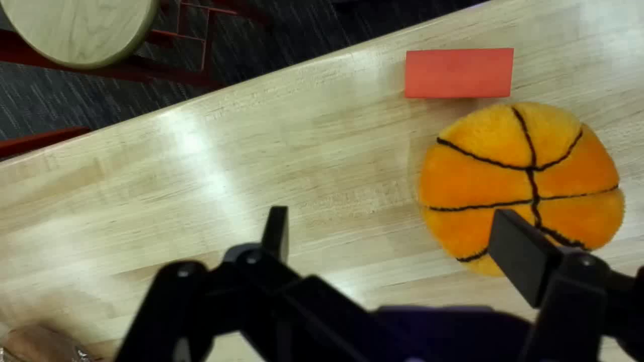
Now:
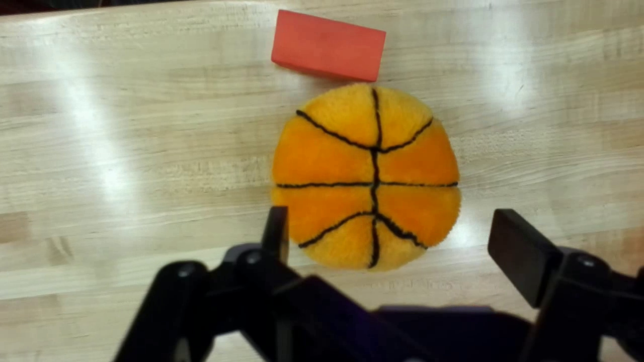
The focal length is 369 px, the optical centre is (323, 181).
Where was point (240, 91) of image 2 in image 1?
[374, 125]
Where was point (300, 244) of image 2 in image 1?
[460, 259]
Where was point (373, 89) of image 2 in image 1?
[515, 110]
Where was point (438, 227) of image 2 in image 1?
[604, 231]
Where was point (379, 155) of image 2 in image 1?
[535, 173]
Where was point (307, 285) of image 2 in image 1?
on the gripper
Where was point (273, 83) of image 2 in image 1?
[403, 112]
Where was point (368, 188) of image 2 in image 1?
[528, 205]
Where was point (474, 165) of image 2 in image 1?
[624, 154]
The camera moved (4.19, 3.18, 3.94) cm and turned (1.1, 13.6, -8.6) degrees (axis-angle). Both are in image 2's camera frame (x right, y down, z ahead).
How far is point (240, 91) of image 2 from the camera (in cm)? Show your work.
Match in image 1: (374, 125)
Lens distortion: small
With the camera's turn undone = (374, 125) rotated by (-1.1, -13.6, 8.6) degrees = (293, 134)
Shift in x = 293 - 240 = 53 px
Pixels from centre = 293 - 323 = -30 px
Depth = (focal length * move right - pixels from centre * move ahead) / shift = (369 * 4.19 - (-30) * 3.94) / 53 = (1546.11 - (-118.2)) / 53 = 1664.31 / 53 = 31.4 cm
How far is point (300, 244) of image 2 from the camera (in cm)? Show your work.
Match in image 1: (460, 259)
Lens distortion: small
With the camera's turn undone = (460, 259) rotated by (-1.1, -13.6, 8.6) degrees = (355, 274)
Shift in x = 355 - 300 = 55 px
Pixels from centre = 355 - 323 = 32 px
Depth = (focal length * move right - pixels from centre * move ahead) / shift = (369 * 4.19 - 32 * 3.94) / 55 = (1546.11 - 126.08) / 55 = 1420.03 / 55 = 25.8 cm
